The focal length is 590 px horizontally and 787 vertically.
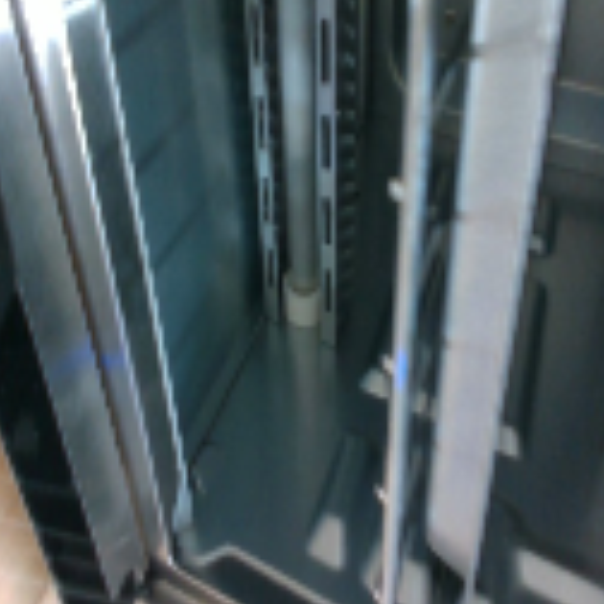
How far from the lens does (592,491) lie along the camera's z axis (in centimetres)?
19.9

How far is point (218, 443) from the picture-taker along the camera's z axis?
217 millimetres

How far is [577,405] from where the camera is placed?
8.62 inches

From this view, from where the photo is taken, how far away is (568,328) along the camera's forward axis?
24.0 cm

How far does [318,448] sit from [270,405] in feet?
0.08

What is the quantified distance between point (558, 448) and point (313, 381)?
0.09 metres

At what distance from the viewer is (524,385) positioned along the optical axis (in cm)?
22.4

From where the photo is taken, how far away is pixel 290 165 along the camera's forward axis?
8.83 inches

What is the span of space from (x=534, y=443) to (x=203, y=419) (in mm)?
119

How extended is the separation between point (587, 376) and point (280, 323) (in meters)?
0.12

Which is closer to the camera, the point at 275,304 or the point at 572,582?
the point at 572,582

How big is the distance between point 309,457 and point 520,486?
71 millimetres

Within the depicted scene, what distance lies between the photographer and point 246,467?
211mm

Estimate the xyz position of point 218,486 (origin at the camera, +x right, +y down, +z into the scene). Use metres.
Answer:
(-0.029, 0.048, 0.207)

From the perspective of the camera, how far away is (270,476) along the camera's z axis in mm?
209

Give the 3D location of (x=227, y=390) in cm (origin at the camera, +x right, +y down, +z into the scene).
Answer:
(-2.9, 2.6, 23.0)

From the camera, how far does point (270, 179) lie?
0.23m

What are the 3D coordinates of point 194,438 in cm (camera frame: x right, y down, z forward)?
(-4.0, 3.8, 21.7)
